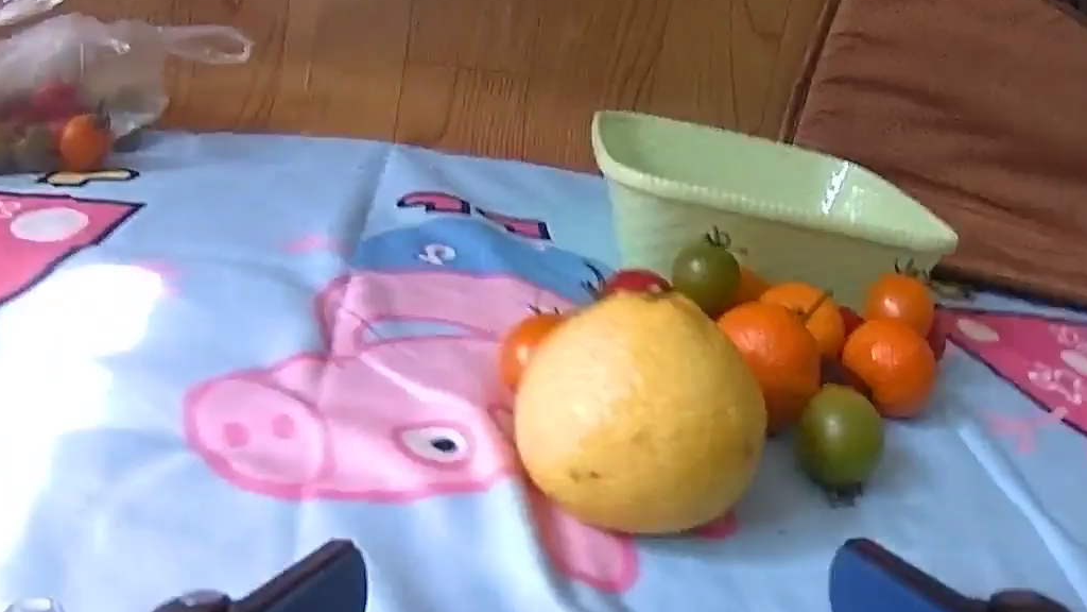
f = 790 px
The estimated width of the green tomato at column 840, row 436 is 2.9 cm.
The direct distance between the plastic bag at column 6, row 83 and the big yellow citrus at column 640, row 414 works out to 40.0 cm.
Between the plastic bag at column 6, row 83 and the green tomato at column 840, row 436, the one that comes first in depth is the green tomato.
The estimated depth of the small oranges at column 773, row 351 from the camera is 24.5 cm.
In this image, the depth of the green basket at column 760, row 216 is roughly 30.9 cm.
